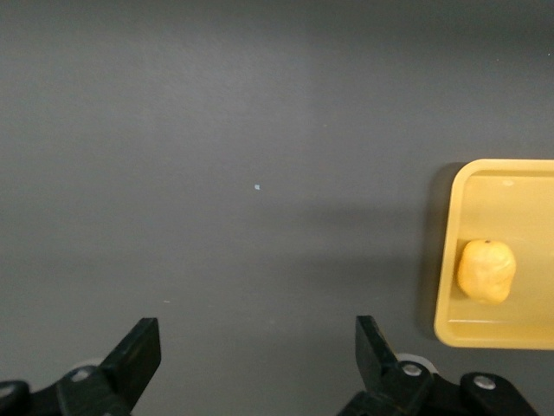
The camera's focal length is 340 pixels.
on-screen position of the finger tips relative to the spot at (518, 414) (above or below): above
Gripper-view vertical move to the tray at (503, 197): up
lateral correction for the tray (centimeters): right by 30.8
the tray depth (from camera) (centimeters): 44.3
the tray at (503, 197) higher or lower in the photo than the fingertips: higher
